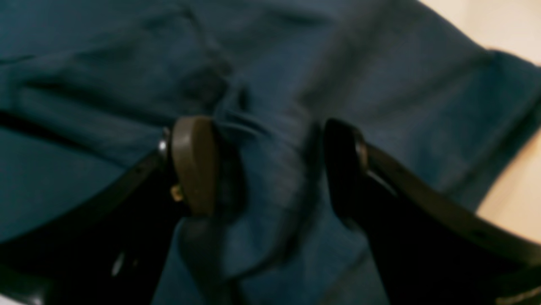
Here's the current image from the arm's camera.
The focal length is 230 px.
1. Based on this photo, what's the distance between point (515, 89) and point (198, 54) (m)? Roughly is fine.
0.16 meters
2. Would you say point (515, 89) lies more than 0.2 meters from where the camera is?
nope
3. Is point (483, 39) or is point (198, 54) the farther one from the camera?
Point (483, 39) is the farther one.
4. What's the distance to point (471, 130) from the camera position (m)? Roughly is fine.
Looks like 0.12 meters.
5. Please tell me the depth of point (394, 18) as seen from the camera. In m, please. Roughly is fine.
I'd say 0.12 meters.
